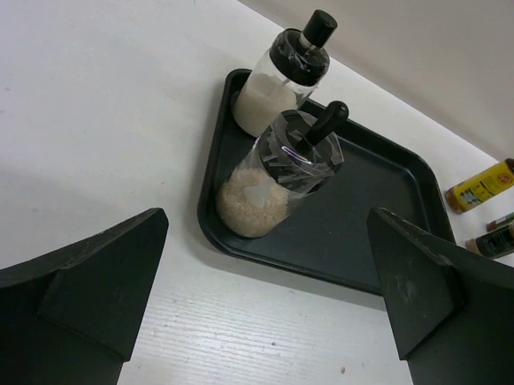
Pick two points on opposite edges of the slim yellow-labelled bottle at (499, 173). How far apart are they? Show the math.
Real span: about 3.6 cm
Edges: (495, 165), (507, 188)
Span in the image = sqrt((507 - 495)^2 + (188 - 165)^2) = 26 px
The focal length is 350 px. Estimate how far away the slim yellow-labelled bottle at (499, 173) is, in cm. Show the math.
Depth = focal length * real span / span in the image = 350 * 3.6 / 26 = 48.5 cm
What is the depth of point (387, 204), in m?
0.456
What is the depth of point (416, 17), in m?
0.556
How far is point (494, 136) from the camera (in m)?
0.743
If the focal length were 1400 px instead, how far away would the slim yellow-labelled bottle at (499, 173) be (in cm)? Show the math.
Depth = focal length * real span / span in the image = 1400 * 3.6 / 26 = 193.8 cm
